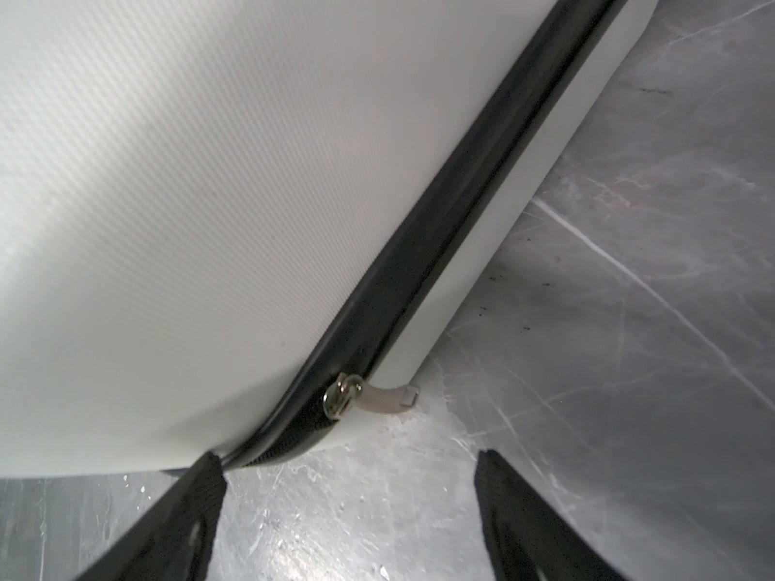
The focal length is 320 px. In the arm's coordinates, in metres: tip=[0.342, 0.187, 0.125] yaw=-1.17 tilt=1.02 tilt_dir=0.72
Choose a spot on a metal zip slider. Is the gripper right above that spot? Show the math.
Metal zip slider: at (349, 390)
Going straight down, the gripper lands at: (432, 462)
Offset right in the image ≈ -0.002 m
Offset up in the image ≈ 0.021 m
Image right, in the arm's axes = (cos(yaw), sin(yaw)) = (cos(-1.17), sin(-1.17)) = (0.390, -0.921)
Image up, in the arm's axes = (-sin(yaw), cos(yaw)) = (0.921, 0.390)
Move = offset right × image right + offset up × image up = -0.002 × (0.390, -0.921) + 0.021 × (0.921, 0.390) = (0.019, 0.010) m
New position = tip + move = (0.342, 0.187) + (0.019, 0.010) = (0.361, 0.197) m
Distance to move = √(0.019² + 0.010²) = 0.021 m
Lined up (within 0.02 m)? 0.021 ≥ 0.02, so no
